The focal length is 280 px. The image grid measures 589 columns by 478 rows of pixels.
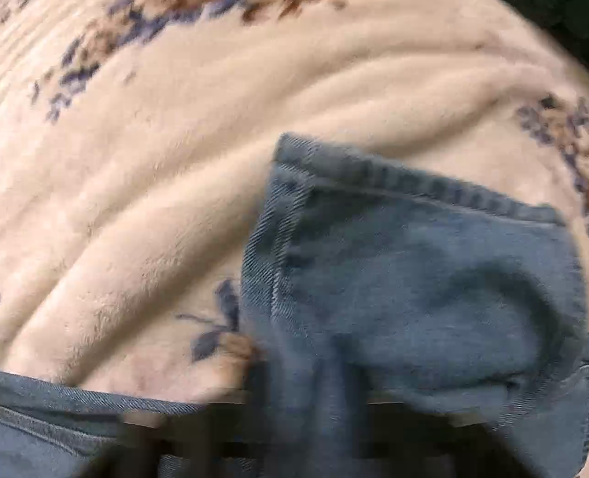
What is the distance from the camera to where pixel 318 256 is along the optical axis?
78 mm

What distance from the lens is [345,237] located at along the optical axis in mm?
78

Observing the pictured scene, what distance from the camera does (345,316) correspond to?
0.075m

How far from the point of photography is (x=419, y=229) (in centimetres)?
7.9

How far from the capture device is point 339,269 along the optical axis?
7.7 cm

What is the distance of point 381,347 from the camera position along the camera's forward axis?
72 millimetres

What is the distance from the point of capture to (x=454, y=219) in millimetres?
79

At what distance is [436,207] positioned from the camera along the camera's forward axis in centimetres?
8.0

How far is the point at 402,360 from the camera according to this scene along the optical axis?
7.1 centimetres
